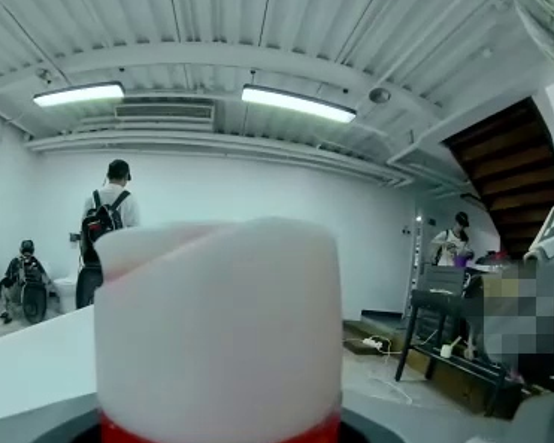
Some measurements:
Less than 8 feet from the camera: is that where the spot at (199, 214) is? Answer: Nope
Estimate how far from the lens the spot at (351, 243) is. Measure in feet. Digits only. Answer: 11.9
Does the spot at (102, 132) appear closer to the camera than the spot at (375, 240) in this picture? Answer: Yep
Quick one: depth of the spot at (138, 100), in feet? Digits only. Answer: 7.7
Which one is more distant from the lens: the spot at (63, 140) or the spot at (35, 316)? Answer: spot at (63, 140)
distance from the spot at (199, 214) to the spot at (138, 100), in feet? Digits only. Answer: 5.5
